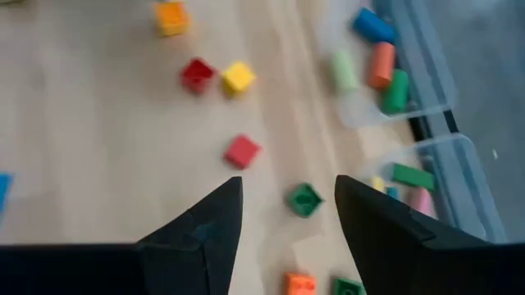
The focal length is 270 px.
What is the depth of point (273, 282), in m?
0.318
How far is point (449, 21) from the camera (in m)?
0.618
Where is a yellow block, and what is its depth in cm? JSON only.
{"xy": [172, 15], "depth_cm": 31.8}
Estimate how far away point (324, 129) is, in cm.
37.7
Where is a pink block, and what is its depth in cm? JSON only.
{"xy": [422, 201], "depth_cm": 37.4}
